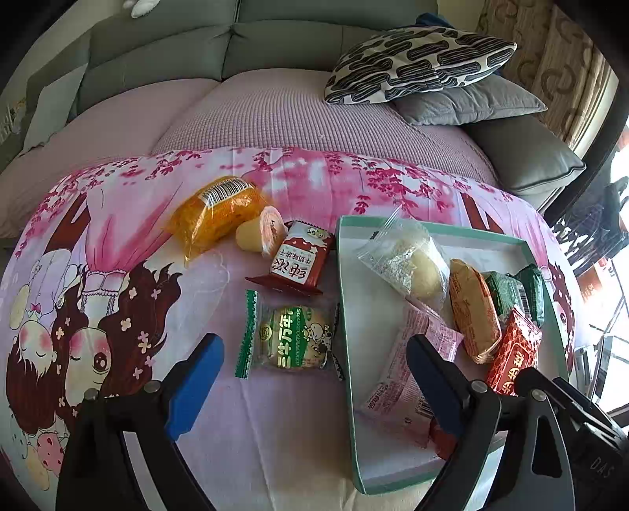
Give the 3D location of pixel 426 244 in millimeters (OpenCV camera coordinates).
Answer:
(90, -21, 178)

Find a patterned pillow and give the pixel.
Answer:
[416,63]

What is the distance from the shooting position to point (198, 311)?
0.18m

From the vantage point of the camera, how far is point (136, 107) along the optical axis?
1.391 ft

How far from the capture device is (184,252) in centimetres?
19.0

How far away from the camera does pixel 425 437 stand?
12.2 cm

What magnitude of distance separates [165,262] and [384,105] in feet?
1.65

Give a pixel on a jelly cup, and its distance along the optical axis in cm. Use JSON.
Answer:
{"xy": [261, 236], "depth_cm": 19.3}

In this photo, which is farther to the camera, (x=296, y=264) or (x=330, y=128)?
(x=330, y=128)

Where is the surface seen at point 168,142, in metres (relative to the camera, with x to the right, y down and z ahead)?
(-0.267, -0.236, 0.341)

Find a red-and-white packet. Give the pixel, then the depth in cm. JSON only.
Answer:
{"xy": [300, 259], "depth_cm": 19.6}

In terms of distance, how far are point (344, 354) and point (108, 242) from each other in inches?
10.70

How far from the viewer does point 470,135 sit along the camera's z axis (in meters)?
0.44

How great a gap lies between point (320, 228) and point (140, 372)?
20.5 cm

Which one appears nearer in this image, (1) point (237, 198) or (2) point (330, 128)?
(1) point (237, 198)

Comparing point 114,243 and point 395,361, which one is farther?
point 114,243

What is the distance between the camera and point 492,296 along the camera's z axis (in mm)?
193

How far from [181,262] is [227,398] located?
131mm

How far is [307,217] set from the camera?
24.9 cm

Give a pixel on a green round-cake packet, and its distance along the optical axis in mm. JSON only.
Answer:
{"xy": [295, 338], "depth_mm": 165}

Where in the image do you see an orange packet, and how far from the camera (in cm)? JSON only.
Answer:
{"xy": [216, 212], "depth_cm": 19.6}

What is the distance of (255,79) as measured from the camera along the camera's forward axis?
496mm
